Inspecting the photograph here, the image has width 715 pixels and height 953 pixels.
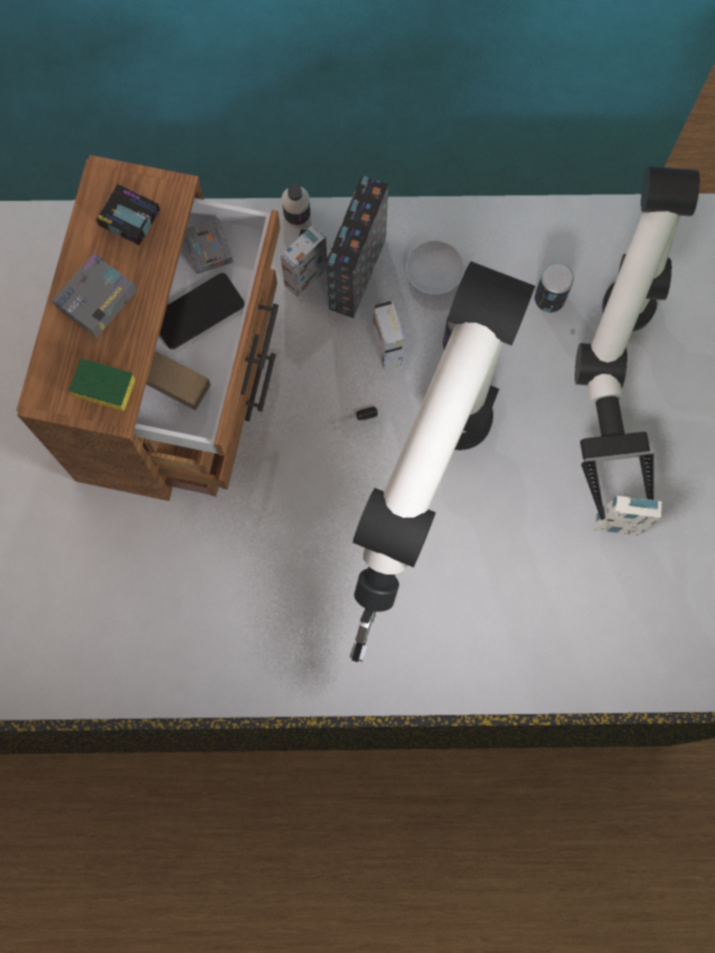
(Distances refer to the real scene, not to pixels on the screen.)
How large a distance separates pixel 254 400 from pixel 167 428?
0.40 m

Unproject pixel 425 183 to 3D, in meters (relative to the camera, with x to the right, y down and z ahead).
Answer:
(0.182, -0.780, 3.663)

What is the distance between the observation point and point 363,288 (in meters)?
2.86

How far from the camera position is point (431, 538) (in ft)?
9.10

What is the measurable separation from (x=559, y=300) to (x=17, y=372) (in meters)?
1.13

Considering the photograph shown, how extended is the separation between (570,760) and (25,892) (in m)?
1.44

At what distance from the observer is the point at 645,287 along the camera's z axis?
2613mm

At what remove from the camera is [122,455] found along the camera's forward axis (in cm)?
245.5

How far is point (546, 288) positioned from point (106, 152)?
130.3 cm

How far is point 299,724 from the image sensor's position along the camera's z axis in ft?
8.13

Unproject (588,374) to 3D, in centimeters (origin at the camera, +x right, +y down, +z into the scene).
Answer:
(45.5, -20.1, 270.8)

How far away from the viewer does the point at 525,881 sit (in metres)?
3.53

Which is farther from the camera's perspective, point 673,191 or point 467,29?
point 467,29

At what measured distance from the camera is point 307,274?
9.287 feet

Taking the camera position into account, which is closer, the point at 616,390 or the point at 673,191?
the point at 673,191

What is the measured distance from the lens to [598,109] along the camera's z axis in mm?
3278

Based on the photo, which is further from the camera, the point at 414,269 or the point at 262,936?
the point at 262,936
